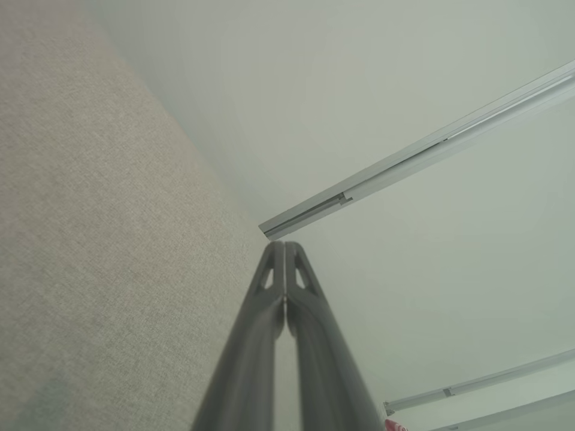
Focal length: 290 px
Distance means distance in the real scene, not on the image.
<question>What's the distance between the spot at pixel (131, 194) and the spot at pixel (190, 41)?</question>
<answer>About 46.7cm, straight-line.</answer>
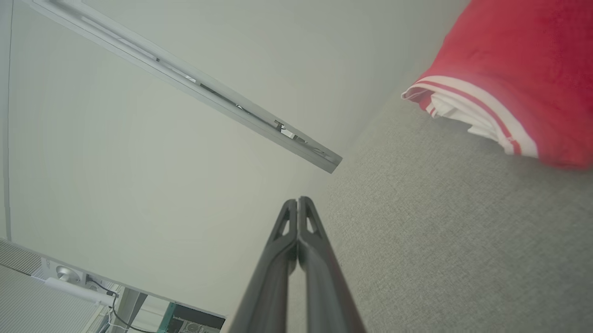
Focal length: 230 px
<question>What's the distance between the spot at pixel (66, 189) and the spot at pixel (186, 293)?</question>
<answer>About 62.4cm, straight-line.</answer>
